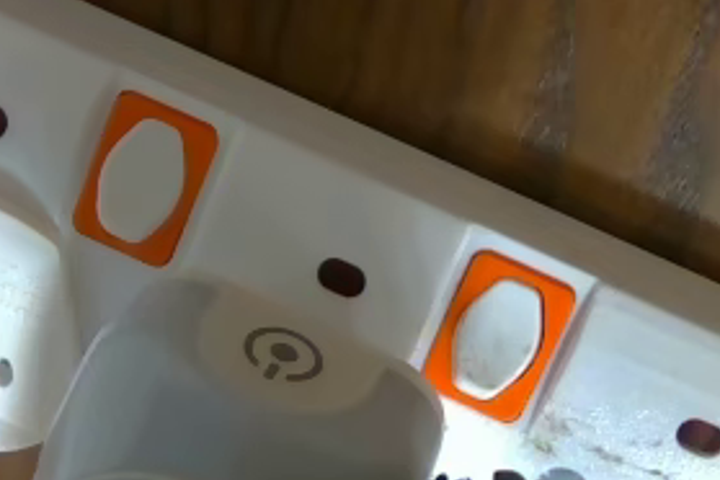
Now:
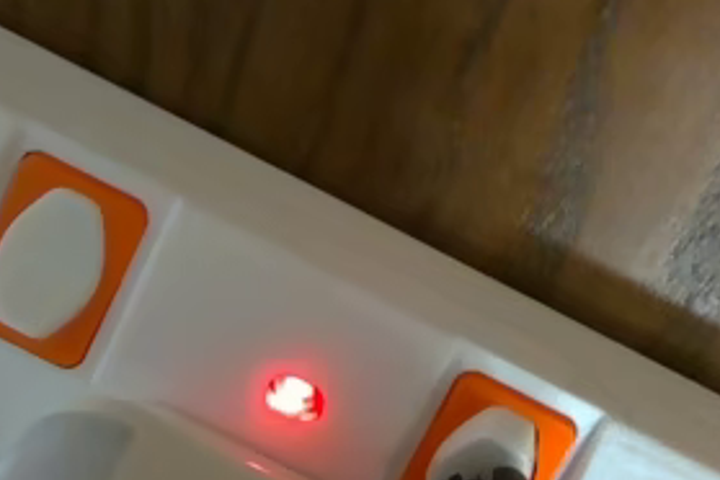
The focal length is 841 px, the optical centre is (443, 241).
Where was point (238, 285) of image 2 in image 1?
[291, 188]
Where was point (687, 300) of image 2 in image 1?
[667, 195]
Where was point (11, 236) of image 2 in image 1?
[112, 159]
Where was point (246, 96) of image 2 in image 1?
[290, 48]
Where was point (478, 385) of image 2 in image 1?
[491, 261]
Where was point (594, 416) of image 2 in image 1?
[589, 283]
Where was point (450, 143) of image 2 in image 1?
[458, 73]
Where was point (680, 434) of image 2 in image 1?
[663, 297]
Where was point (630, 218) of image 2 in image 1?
[612, 125]
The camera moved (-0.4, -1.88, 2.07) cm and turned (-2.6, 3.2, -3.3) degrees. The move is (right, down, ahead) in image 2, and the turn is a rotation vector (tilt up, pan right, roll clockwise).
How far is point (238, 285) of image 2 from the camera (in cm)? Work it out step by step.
Match in image 1: (291, 188)
Lens distortion: small
Without the rotation = (291, 188) rotated by (2.6, -3.2, 3.3) degrees = (246, 139)
Disparity in y = 139 - 285 = -146 px
Pixels from centre = 139 - 241 = -102 px
Depth = (focal length * move down - pixels from centre * move ahead) / disparity = (841 * (-1.88) - (-102) * 2.07) / (-146) = (-1581.08 - (-211.14)) / (-146) = -1369.94 / (-146) = 9.4 cm
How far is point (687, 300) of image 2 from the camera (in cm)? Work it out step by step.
Match in image 1: (667, 195)
Lens distortion: small
Without the rotation = (667, 195) rotated by (2.6, -3.2, 3.3) degrees = (621, 169)
Disparity in y = 169 - 300 = -131 px
Pixels from centre = 169 - 241 = -72 px
Depth = (focal length * move down - pixels from centre * move ahead) / disparity = (841 * (-1.88) - (-72) * 2.07) / (-131) = (-1581.08 - (-149.04)) / (-131) = -1432.04 / (-131) = 10.9 cm
